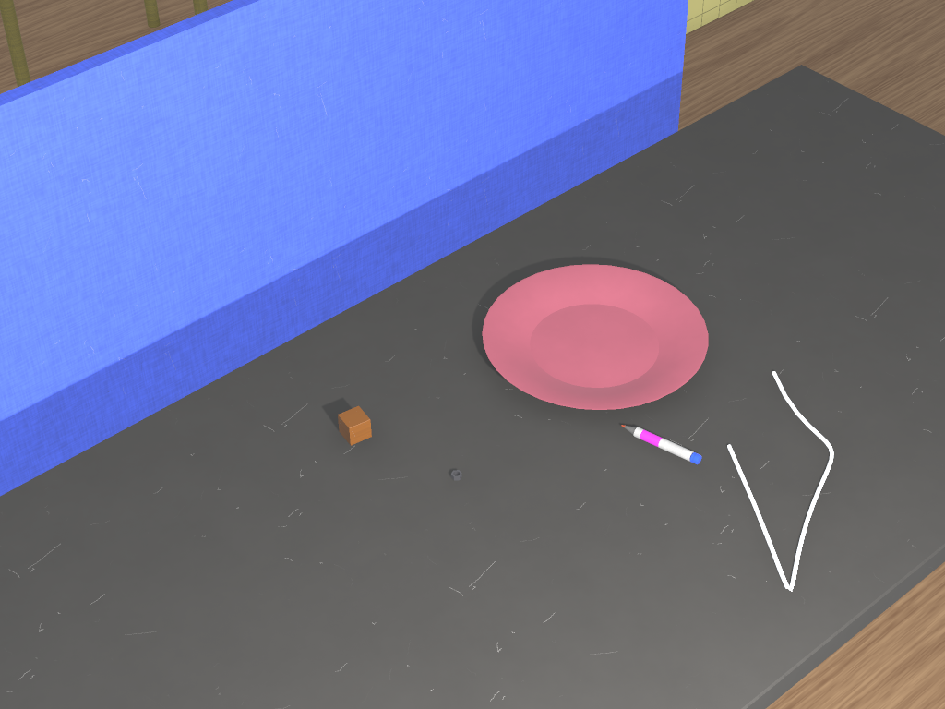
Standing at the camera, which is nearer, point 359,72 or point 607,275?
point 607,275

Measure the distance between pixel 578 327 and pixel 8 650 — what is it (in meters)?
0.688

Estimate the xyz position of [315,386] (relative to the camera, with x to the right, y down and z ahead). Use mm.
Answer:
(-166, 34, 1730)

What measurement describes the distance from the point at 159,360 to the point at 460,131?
499 millimetres

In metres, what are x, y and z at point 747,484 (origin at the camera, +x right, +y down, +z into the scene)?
(0.269, 0.127, 1.606)

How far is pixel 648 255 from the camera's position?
1893 millimetres

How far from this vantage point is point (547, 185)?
2.329 metres

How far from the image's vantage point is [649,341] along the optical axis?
1771 mm

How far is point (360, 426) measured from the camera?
1652 mm

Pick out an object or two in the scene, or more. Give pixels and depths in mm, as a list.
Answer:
- block (354,426): 1647 mm
- pen (664,444): 1643 mm

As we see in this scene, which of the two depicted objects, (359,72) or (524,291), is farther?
(359,72)

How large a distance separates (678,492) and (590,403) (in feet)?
0.455

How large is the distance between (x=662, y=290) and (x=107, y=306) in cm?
63.4

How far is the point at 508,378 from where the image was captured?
1705mm

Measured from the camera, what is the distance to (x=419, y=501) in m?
1.600

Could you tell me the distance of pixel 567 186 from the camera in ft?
7.748

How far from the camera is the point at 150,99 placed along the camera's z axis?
177.7 centimetres

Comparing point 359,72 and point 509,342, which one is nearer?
point 509,342
